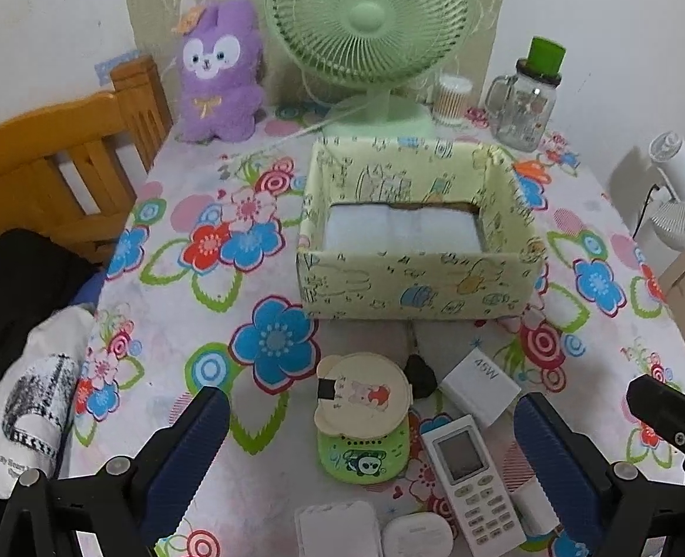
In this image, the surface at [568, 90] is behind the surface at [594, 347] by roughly 233 mm.
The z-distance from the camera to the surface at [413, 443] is 269 mm.
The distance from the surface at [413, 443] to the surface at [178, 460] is 232 mm.
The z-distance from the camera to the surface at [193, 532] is 222 mm.
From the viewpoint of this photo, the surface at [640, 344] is 307 mm away.
